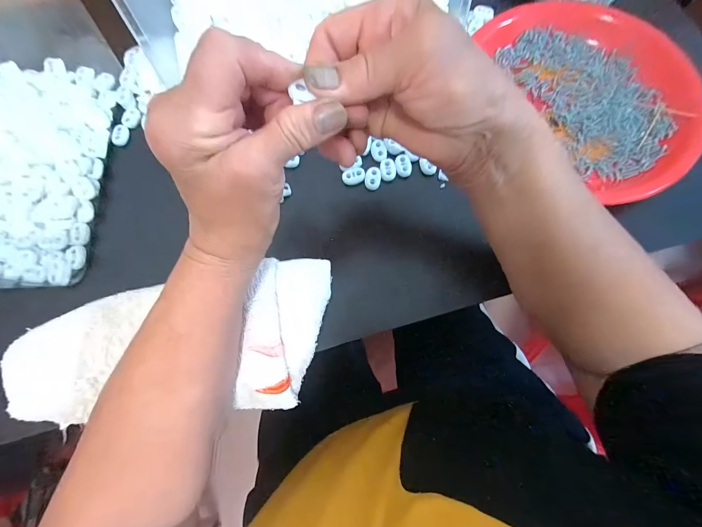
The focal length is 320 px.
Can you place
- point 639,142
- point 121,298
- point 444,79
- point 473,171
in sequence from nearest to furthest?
point 444,79 → point 473,171 → point 121,298 → point 639,142

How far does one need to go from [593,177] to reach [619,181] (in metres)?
0.021

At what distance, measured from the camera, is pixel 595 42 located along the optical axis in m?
0.330

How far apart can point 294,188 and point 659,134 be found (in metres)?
0.354

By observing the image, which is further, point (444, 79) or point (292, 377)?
point (292, 377)

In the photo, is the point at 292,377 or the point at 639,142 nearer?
the point at 292,377

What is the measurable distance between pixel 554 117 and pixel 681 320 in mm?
212

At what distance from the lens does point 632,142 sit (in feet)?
0.997

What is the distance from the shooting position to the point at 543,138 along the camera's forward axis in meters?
0.183

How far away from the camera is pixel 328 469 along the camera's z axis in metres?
0.272

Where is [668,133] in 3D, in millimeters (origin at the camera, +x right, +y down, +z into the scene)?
(302, -124, 300)

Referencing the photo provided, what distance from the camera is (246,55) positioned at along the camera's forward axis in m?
0.145

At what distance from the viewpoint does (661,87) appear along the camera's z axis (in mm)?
317

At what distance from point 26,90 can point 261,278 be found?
1.105ft

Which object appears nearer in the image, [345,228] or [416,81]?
[416,81]

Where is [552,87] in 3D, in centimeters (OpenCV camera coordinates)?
(20.8, -18.1, 32.5)

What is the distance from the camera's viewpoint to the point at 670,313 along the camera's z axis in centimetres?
21.5

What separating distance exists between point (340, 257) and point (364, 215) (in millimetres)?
48

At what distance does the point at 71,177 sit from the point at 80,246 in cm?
7.1

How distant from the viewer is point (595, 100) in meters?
0.319

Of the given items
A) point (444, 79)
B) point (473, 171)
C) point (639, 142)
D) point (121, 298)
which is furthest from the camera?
point (639, 142)

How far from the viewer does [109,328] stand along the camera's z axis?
0.791ft

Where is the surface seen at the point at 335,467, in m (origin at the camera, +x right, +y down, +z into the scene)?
(-0.013, 0.175, 0.271)
